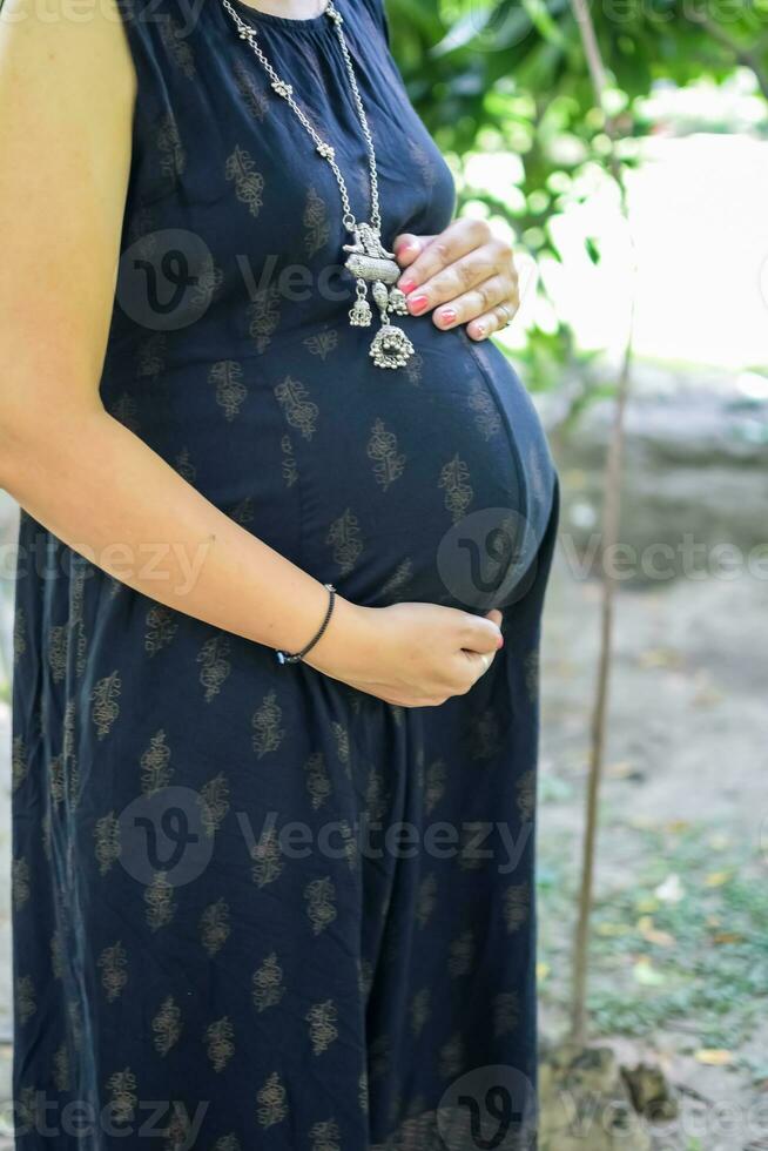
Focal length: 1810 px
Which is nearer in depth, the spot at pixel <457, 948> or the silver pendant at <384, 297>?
the silver pendant at <384, 297>
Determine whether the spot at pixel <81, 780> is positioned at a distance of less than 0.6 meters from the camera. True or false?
false
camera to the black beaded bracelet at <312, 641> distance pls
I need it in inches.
44.8 inches
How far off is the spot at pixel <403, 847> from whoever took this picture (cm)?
129.1 centimeters
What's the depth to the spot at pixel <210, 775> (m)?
1.179 meters
